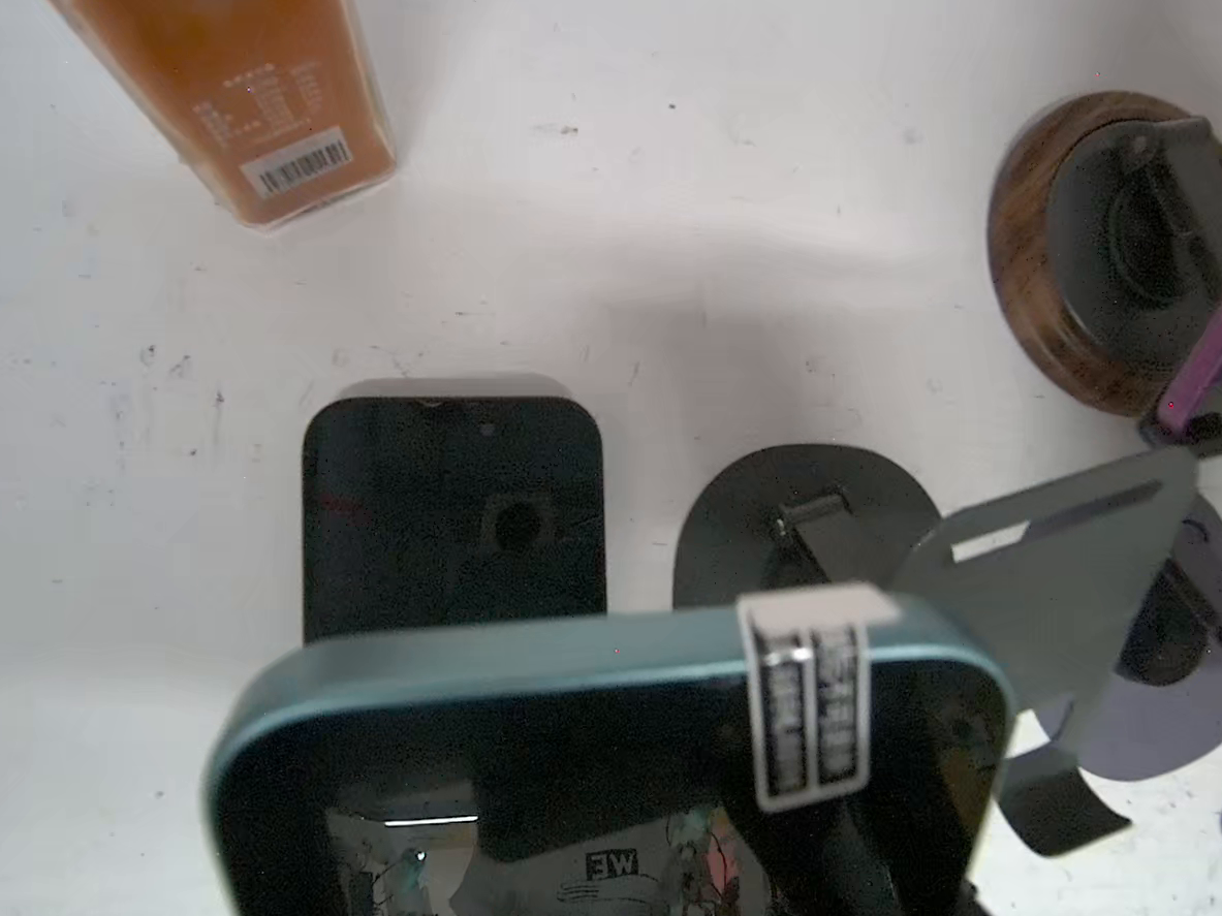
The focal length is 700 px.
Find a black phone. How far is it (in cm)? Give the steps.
Pixel: (452, 491)
Opposite edges: (303, 520), (603, 512)
Apparent span = sqrt((603 - 303)^2 + (520 - 512)^2) = 300 px
Physical span ≈ 7.1 cm
Distance = focal length * physical span / apparent span = 700 * 7.1 / 300 = 16.6 cm
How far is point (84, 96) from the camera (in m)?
0.170
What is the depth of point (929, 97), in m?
0.209
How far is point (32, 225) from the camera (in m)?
0.166
